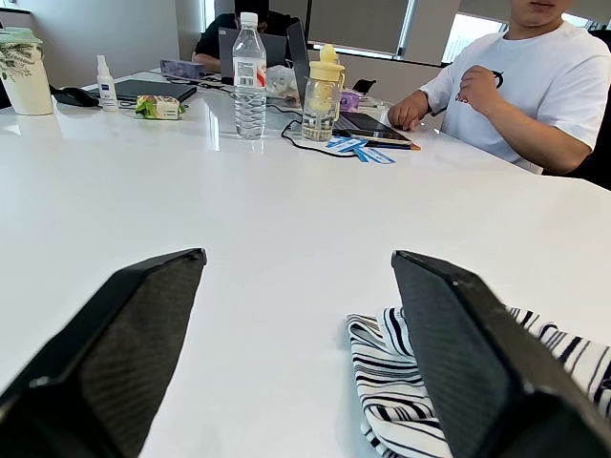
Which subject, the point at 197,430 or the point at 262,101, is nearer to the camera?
the point at 197,430

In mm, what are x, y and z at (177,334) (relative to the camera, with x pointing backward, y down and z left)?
(-81, 25, 37)

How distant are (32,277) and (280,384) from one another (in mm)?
223

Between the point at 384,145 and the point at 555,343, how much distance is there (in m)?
0.603

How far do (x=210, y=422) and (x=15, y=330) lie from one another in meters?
0.153

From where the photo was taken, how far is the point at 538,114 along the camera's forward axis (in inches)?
29.92

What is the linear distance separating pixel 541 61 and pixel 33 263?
1112mm

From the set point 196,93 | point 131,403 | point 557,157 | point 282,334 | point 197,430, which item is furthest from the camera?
point 196,93

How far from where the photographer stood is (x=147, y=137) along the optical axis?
546 millimetres

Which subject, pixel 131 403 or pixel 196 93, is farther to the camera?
pixel 196 93

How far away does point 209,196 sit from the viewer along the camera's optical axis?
386 mm

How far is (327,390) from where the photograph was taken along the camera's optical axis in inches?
7.41

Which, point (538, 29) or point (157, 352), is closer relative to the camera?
point (157, 352)

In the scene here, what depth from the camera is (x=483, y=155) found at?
793 mm

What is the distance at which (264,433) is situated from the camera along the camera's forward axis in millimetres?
164

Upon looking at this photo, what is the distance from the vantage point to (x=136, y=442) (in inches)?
2.45

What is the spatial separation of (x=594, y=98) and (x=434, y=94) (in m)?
0.429

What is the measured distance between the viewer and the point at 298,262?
0.965 feet

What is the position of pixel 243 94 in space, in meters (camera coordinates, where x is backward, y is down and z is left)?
(-0.582, -0.303, 0.129)

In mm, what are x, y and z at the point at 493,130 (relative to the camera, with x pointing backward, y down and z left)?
(-835, -332, -534)

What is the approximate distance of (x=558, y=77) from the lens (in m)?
0.727

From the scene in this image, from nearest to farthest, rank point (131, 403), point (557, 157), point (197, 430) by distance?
point (131, 403) < point (197, 430) < point (557, 157)

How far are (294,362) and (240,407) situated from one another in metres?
0.045
